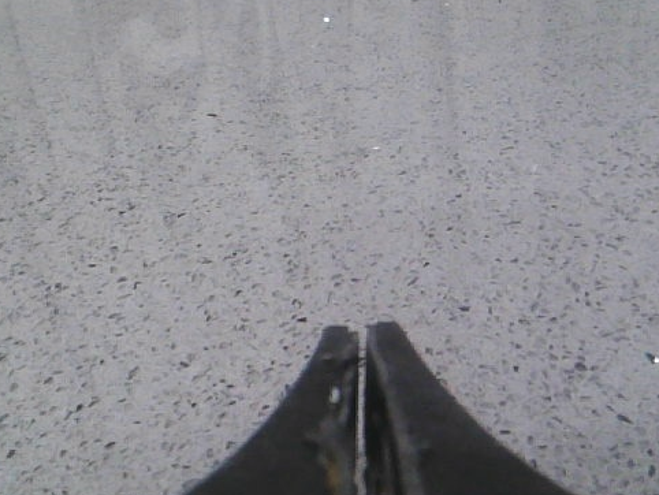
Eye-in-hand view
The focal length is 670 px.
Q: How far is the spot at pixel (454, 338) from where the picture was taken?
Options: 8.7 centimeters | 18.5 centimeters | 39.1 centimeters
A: 18.5 centimeters
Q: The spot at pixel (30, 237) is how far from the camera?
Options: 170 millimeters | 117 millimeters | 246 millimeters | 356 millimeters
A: 246 millimeters
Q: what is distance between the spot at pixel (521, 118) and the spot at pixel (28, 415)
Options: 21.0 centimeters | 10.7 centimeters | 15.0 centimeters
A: 21.0 centimeters
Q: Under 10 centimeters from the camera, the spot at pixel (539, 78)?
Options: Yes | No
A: No
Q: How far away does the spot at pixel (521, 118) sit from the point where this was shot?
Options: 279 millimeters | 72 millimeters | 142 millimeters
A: 279 millimeters
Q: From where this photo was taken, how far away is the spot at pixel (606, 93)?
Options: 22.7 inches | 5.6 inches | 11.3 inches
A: 11.3 inches
